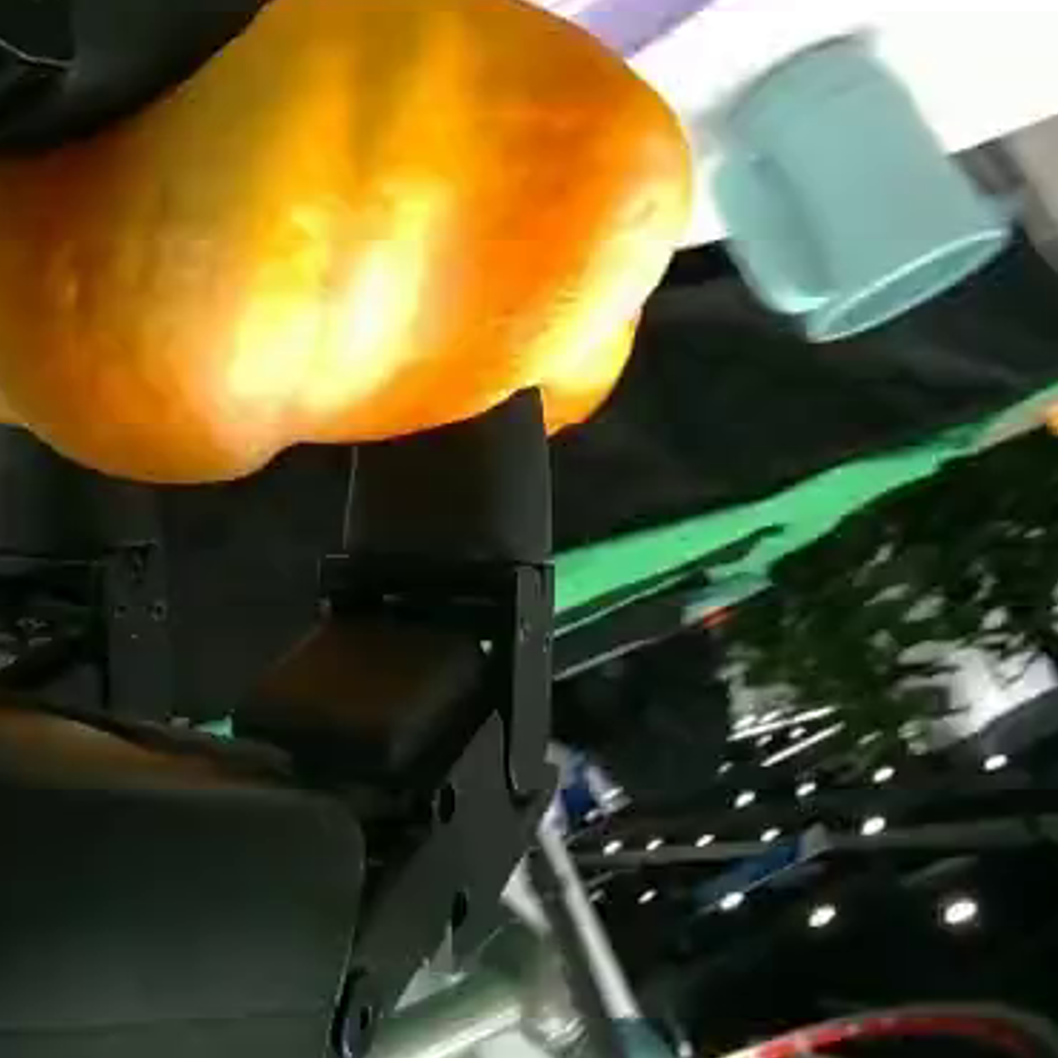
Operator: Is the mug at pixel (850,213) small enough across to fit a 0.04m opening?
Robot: No.
